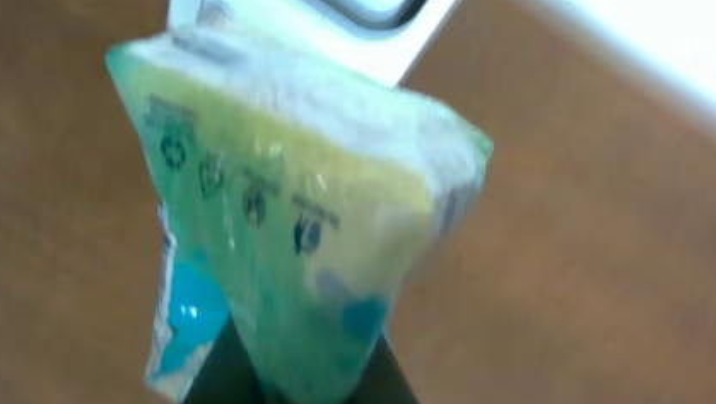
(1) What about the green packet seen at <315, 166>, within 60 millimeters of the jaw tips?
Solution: yes
